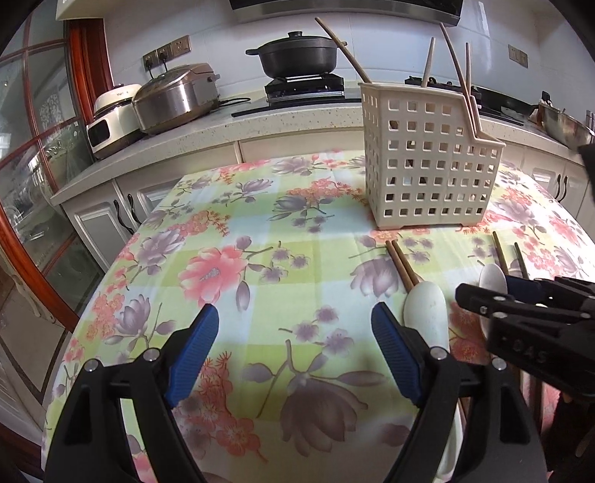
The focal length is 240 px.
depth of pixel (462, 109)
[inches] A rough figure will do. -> about 6 inches
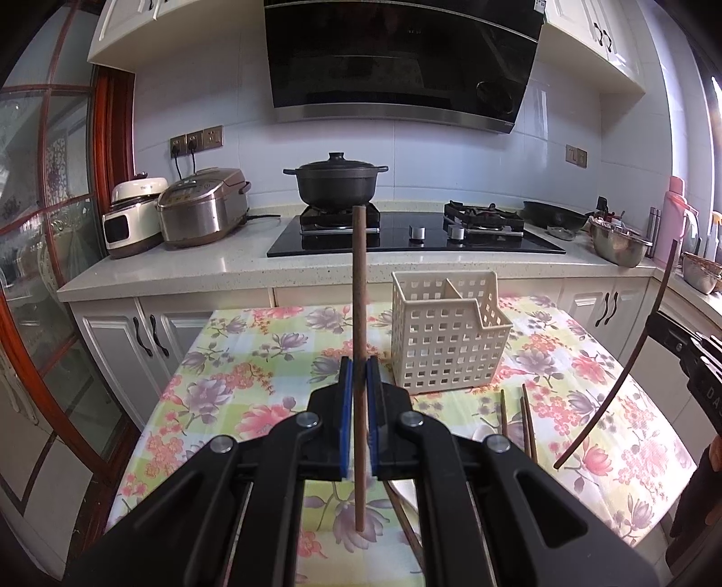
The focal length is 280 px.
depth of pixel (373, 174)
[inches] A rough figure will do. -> about 28 inches
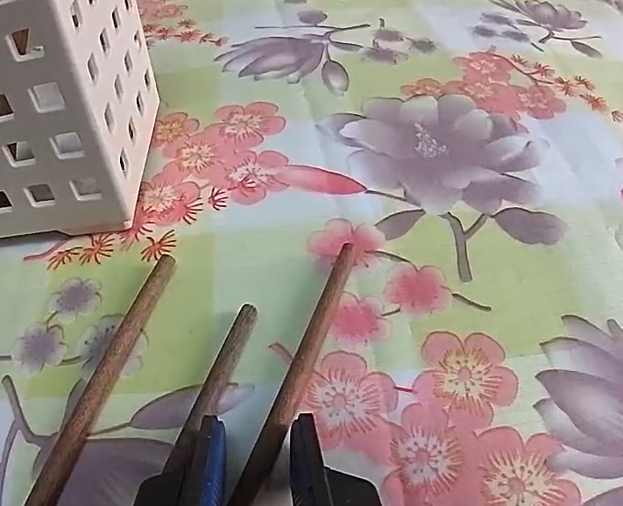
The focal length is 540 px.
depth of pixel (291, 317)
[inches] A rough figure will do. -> about 6 inches
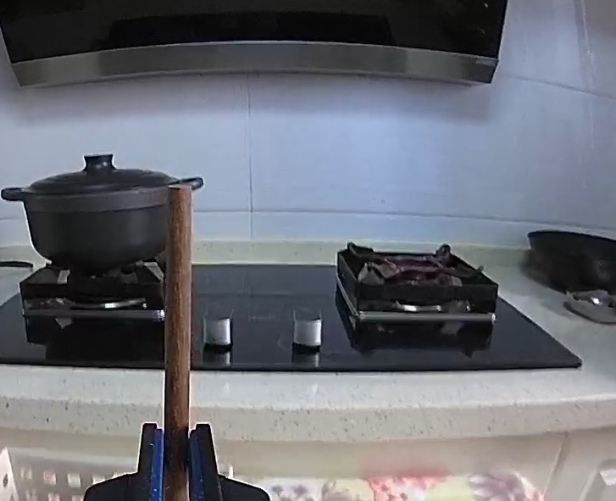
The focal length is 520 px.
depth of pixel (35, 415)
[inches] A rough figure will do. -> about 18 inches
